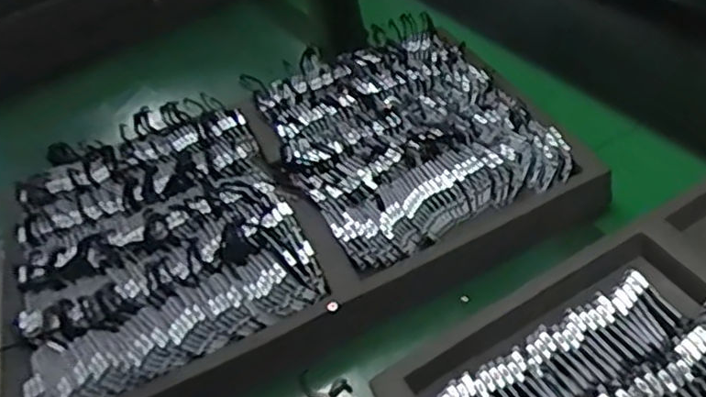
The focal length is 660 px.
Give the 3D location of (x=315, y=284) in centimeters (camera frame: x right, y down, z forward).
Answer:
(-2.4, 6.0, 48.3)

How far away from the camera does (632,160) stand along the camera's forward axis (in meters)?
0.582

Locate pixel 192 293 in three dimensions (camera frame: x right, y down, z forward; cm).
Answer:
(-10.8, 6.5, 49.2)

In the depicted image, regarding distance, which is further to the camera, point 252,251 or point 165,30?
point 165,30

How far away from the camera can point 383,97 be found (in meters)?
0.609

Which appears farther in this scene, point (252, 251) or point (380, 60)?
point (380, 60)

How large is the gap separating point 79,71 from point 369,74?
1.355 ft

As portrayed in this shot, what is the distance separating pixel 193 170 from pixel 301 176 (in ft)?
0.304

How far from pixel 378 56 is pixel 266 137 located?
142 mm

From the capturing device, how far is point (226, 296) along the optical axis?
47.2 cm

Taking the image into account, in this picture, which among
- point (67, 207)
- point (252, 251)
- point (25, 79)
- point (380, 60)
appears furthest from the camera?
point (25, 79)

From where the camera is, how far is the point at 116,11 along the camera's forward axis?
34.27 inches

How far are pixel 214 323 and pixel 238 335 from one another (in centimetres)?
1.8

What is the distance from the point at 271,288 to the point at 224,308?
33mm

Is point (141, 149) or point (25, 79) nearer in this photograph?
point (141, 149)

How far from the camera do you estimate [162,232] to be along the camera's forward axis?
54.2 centimetres

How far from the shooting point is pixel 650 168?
578 millimetres

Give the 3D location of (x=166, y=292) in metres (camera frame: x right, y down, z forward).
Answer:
(-0.126, 0.064, 0.495)

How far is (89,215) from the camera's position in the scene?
57.5 cm

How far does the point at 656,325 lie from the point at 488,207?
0.176 metres

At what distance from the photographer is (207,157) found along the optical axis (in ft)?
1.998

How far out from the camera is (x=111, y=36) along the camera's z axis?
0.888m

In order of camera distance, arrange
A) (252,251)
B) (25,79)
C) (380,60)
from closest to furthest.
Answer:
(252,251) < (380,60) < (25,79)
